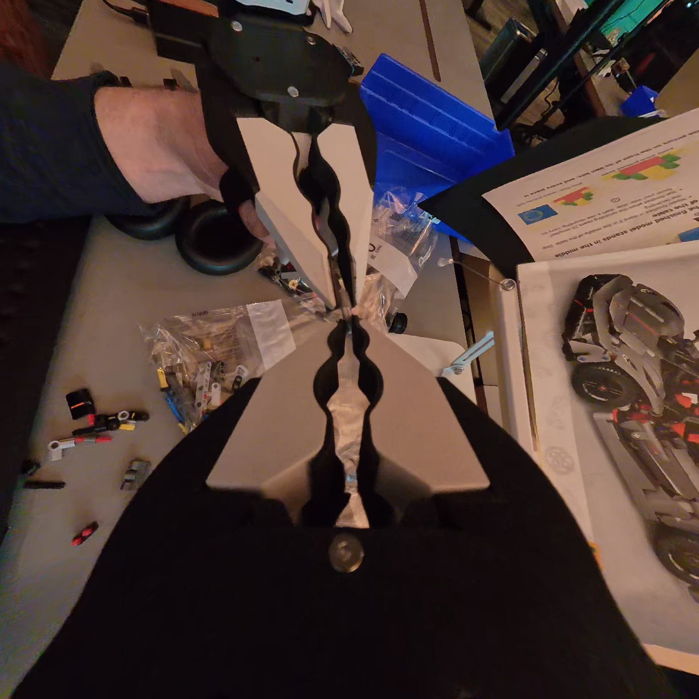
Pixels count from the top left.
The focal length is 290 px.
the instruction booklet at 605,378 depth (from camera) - 224 mm
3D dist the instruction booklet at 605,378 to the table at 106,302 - 449 mm
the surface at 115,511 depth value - 250 mm
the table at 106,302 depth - 293 mm
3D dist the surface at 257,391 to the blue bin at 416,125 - 646 mm
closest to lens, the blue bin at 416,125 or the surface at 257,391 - the surface at 257,391
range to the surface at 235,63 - 146 mm
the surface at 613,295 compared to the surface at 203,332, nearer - the surface at 613,295
